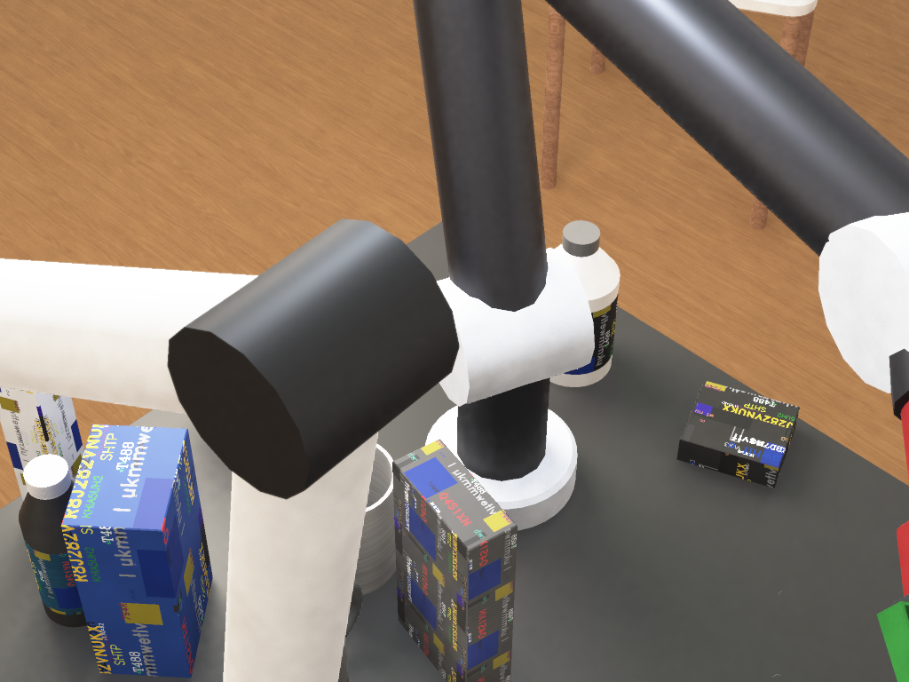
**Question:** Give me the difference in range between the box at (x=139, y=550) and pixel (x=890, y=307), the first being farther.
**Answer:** Roughly 0.225 metres.

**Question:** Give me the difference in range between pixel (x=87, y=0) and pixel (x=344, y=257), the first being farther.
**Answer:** Roughly 2.728 metres.

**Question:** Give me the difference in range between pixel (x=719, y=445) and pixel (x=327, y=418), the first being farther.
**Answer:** Roughly 0.703 metres.

